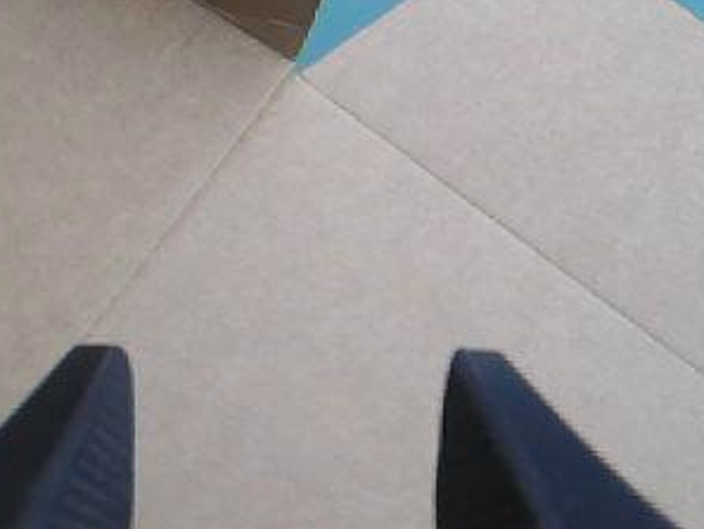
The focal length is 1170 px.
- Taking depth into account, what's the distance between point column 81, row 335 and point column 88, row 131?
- Around 6.8 cm, point to point.
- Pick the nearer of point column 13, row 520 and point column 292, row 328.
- Point column 13, row 520 is nearer.
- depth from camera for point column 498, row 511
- Depth: 10.1 cm.
